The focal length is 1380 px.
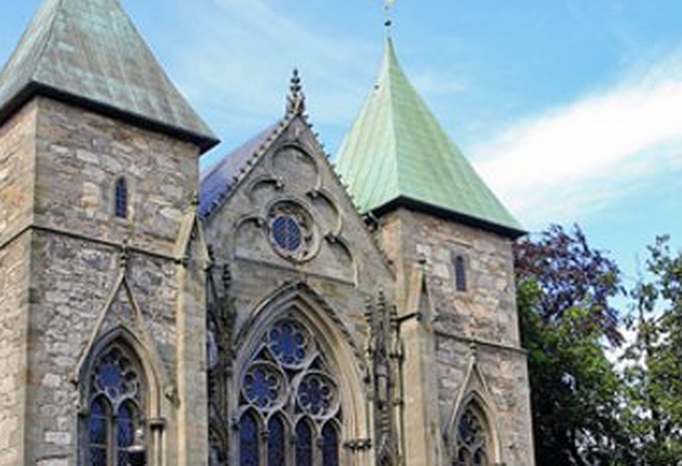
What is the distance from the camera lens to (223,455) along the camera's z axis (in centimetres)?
2868

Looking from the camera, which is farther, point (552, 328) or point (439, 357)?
point (552, 328)

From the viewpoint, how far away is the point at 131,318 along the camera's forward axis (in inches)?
1087

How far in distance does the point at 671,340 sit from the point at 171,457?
1911 centimetres

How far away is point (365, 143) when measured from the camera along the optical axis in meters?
36.8

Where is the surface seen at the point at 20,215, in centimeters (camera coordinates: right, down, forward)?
(-630, -33, 2769)

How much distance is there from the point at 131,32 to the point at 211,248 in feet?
17.9

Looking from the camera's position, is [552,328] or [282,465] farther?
[552,328]

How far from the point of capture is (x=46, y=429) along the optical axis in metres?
25.6

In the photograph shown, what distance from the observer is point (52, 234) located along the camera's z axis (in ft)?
89.6

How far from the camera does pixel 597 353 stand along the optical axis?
131 feet

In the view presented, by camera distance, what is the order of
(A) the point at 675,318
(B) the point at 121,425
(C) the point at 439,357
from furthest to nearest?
(A) the point at 675,318 > (C) the point at 439,357 > (B) the point at 121,425

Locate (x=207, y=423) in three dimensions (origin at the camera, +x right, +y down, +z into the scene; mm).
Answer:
(-2689, 3831, 27742)

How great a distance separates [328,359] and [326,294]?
1.51 m

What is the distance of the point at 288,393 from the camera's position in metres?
30.6

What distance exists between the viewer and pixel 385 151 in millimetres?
35845

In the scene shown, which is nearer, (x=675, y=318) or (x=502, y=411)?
(x=502, y=411)

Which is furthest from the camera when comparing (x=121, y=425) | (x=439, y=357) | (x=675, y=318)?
(x=675, y=318)

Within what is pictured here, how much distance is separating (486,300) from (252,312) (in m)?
7.41

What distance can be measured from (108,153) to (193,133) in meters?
2.11

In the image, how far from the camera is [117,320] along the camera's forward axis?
27410 millimetres

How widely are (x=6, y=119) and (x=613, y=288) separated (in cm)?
2187

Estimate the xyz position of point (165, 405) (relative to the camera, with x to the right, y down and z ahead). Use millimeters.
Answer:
(-3461, 3412, 27313)
